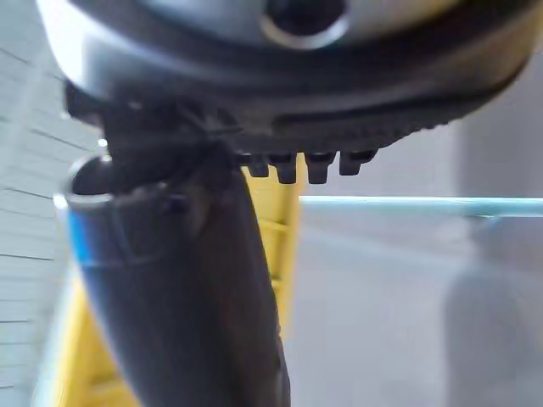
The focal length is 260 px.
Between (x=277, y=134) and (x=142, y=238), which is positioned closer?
(x=142, y=238)

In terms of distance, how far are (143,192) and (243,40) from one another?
0.120ft

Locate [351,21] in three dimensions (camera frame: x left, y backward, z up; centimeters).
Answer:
(-1.4, -5.0, 3.6)

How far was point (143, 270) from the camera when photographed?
1.89 inches

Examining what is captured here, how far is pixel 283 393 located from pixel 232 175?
7.7 centimetres

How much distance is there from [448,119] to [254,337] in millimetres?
79

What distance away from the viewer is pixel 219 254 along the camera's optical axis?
0.195ft

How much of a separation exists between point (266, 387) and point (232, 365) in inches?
0.82

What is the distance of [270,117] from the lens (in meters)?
0.06

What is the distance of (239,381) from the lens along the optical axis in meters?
0.07

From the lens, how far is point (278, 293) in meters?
0.19

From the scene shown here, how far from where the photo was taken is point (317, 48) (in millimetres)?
53

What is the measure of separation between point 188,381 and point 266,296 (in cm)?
2.9

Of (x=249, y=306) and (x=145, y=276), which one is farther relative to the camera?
(x=249, y=306)

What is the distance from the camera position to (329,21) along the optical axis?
0.163 feet

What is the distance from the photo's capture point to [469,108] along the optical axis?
2.54 inches

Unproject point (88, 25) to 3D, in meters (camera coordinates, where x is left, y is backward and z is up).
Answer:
(0.037, -0.050, 0.036)

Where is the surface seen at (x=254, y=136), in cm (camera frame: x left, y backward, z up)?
(0.6, -7.1, 2.0)

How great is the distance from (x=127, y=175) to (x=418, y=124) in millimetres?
73

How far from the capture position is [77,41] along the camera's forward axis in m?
0.05
